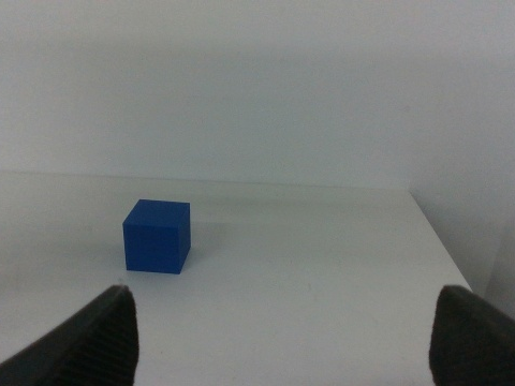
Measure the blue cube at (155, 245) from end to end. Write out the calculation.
Real size ≈ 7.0 cm
Opposite edges: (154, 272), (159, 200)
Size in the image = √((159 - 154)² + (272 - 200)²) = 72 px
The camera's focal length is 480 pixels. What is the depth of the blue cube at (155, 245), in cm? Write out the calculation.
Depth = focal length × real size / size in the image = 480 × 7.0 / 72 = 46.7 cm
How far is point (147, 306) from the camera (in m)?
0.408
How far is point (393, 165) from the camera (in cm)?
64.0
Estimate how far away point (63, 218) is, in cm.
54.1
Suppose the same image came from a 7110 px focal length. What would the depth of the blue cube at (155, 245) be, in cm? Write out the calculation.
Depth = focal length × real size / size in the image = 7110 × 7.0 / 72 = 691.2 cm
